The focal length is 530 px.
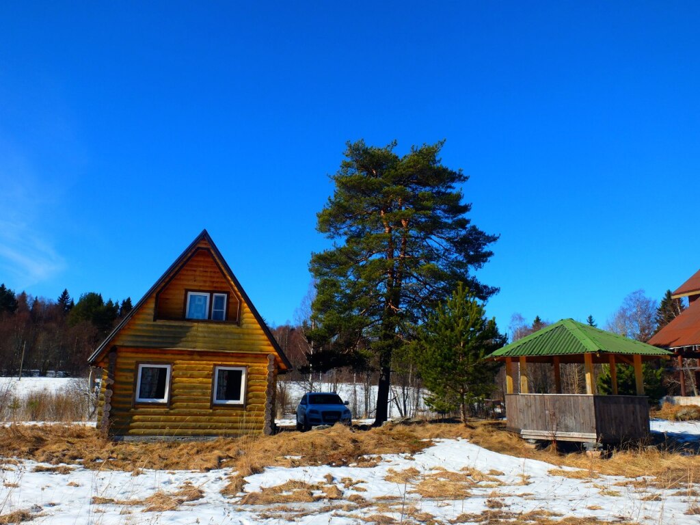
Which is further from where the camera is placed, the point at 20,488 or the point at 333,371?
the point at 333,371

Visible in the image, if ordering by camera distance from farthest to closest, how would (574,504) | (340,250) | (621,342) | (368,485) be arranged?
(340,250)
(621,342)
(368,485)
(574,504)

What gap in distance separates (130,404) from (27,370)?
206ft

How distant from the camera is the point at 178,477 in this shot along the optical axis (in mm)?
12508

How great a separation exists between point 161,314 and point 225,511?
12.1 m

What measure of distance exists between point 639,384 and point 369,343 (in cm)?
1231

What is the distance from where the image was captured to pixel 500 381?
219ft

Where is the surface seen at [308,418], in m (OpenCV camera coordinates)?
(-1.92, 7.23, 24.50)

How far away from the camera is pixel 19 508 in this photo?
919 cm

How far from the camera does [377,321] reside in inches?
1052

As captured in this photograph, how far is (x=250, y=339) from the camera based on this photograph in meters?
20.4

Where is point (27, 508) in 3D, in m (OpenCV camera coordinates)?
(-5.64, 4.29, 9.20)

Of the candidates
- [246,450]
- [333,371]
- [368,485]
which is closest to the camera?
[368,485]

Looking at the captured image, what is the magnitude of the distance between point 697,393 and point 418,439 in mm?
29737

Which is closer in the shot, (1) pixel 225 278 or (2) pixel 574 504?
(2) pixel 574 504

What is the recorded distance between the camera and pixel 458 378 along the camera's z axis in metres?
20.5

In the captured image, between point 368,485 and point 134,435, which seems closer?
point 368,485

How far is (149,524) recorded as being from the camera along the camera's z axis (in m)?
8.11

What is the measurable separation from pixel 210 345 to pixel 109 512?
35.9 feet

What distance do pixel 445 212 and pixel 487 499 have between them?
19.2m

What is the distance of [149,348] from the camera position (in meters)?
19.4

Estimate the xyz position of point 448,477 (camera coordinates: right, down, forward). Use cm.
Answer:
(250, 545, 1334)

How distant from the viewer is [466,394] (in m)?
20.8
